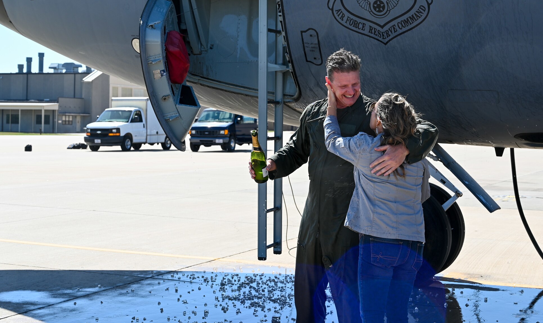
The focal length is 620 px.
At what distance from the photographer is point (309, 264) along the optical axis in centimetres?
358

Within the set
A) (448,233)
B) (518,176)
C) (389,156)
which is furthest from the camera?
(518,176)

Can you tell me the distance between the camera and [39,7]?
19.1 feet

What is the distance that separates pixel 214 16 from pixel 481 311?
10.7ft

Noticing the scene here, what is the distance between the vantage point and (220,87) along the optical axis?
5479 mm

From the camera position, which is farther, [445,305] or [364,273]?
[445,305]

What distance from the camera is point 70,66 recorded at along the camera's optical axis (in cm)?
7631

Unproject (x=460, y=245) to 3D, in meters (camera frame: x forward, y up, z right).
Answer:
(5.49, -0.75, 1.68)

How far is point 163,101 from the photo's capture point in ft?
16.3

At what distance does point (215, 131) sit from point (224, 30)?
20.8m

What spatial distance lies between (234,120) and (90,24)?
68.1 feet

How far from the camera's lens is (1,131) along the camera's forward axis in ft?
207

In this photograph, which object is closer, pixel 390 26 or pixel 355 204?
pixel 355 204

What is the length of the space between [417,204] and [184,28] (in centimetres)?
298

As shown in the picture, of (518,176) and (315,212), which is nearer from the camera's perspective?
(315,212)

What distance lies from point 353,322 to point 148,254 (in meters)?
3.72

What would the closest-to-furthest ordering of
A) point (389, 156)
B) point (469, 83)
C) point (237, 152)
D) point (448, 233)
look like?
point (389, 156)
point (469, 83)
point (448, 233)
point (237, 152)

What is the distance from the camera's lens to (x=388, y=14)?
14.3 ft

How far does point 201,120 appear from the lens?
27.2m

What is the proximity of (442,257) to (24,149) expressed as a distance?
23.3 meters

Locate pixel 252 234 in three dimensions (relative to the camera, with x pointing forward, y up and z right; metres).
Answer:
(7.87, -0.93, -0.24)

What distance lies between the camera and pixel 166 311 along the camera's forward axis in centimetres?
469

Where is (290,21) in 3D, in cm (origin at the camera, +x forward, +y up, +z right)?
(471, 107, 14)
